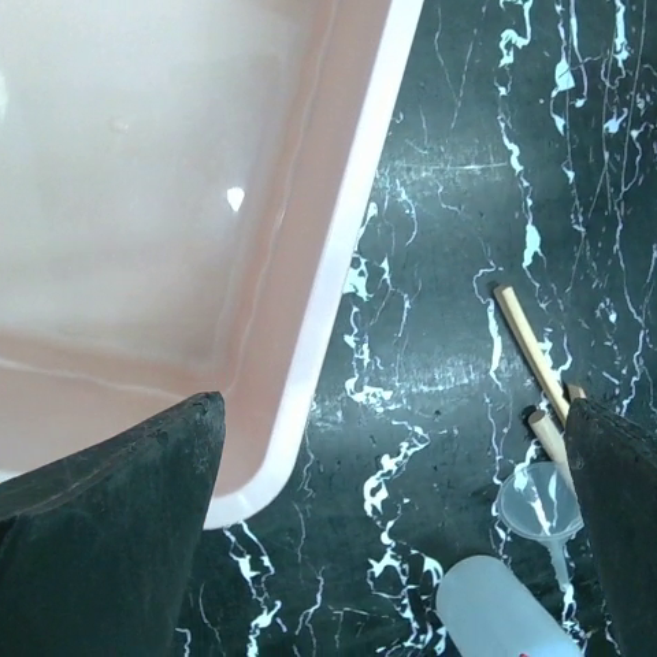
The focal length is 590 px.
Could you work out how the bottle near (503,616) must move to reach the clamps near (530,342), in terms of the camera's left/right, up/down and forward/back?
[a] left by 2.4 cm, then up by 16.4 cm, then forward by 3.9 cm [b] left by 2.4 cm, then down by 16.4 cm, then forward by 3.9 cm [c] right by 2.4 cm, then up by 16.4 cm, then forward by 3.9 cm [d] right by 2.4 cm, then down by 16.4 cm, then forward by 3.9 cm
[c]
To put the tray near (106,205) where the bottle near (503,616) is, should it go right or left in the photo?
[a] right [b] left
[a]
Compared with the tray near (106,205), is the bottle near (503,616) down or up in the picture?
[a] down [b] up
[a]
